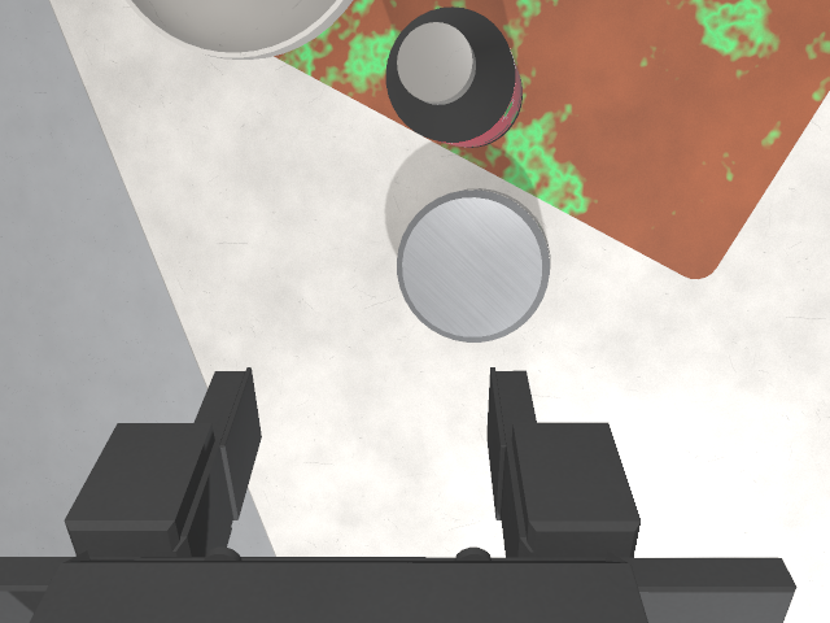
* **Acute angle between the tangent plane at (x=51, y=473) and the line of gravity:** 90 deg
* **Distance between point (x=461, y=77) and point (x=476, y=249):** 129 mm
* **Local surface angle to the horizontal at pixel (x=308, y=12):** 35 deg
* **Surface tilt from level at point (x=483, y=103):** 60 deg
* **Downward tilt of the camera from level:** 75 deg
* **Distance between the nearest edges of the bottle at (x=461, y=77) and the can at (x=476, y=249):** 23 mm
